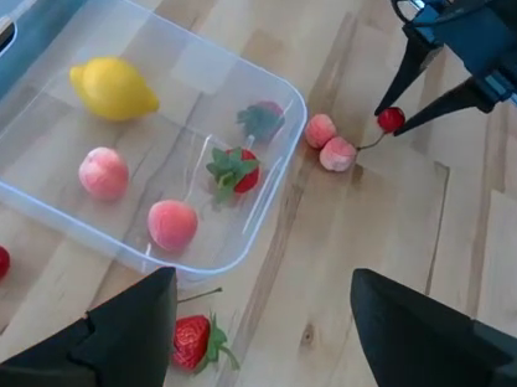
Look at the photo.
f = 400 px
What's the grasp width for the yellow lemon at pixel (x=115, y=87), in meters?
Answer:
Around 0.047 m across.
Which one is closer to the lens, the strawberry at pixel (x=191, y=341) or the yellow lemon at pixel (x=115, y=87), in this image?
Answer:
Should be the strawberry.
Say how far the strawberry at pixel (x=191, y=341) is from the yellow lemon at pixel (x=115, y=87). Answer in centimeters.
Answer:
Just about 17.6 cm.
